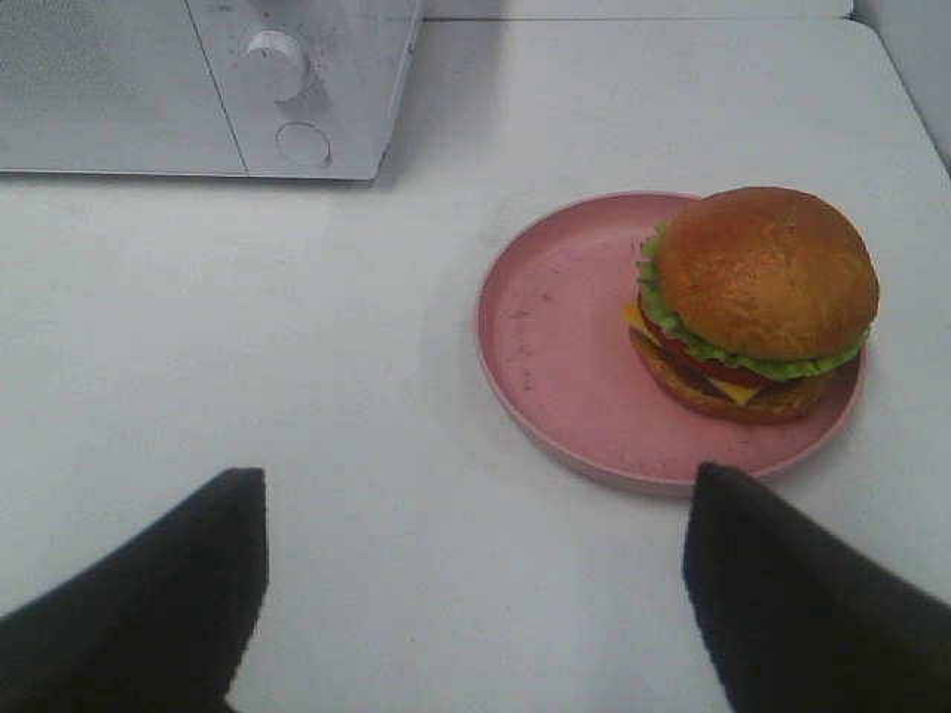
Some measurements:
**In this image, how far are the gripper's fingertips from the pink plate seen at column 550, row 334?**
0.326 meters

